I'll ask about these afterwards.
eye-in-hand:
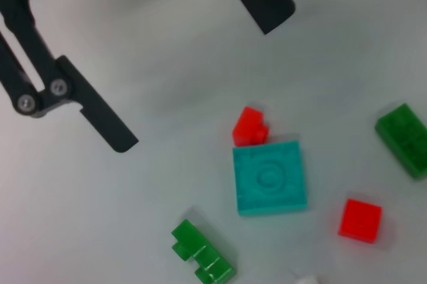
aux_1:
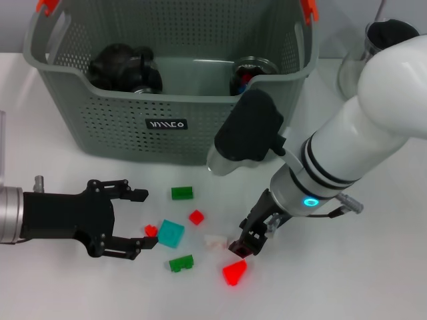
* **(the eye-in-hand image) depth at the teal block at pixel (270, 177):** 21.2 cm.
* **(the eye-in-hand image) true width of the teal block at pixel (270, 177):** 3.2 cm.
